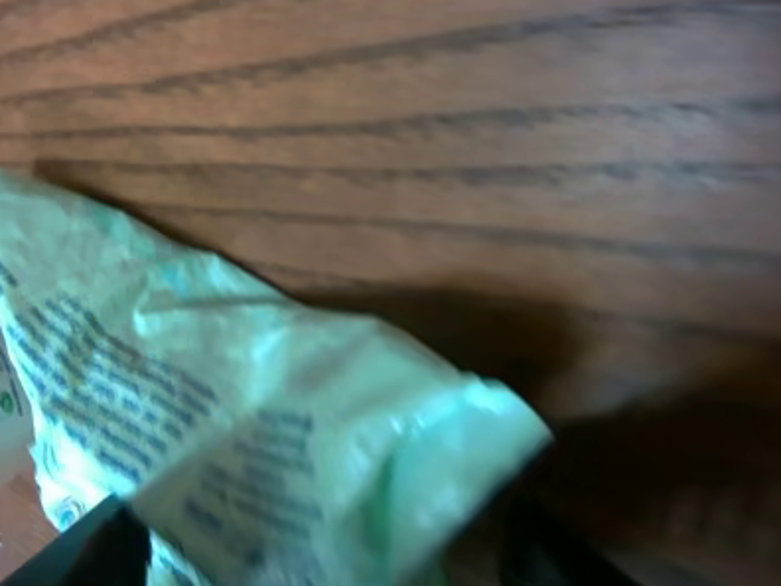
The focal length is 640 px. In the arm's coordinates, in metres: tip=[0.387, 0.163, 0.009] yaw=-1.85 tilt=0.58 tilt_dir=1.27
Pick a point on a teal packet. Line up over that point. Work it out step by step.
Teal packet: pixel (302, 448)
Where the gripper would land: (338, 530)
Gap right in the image ≈ -0.003 m
Gap up in the image ≈ 0.018 m
Image right, in the arm's axes = (cos(yaw), sin(yaw)) = (cos(-1.85), sin(-1.85)) = (-0.276, -0.961)
Image up, in the arm's axes = (-sin(yaw), cos(yaw)) = (0.961, -0.276)
Move = gap right × image right + gap up × image up = -0.003 × (-0.276, -0.961) + 0.018 × (0.961, -0.276) = (0.018, -0.002) m
New position = tip + move = (0.387, 0.163) + (0.018, -0.002) = (0.405, 0.161) m
Distance to move = √(0.018² + (-0.002)²) = 0.018 m
Lined up before the move (within 0.02 m)? 0.018 < 0.02, so yes
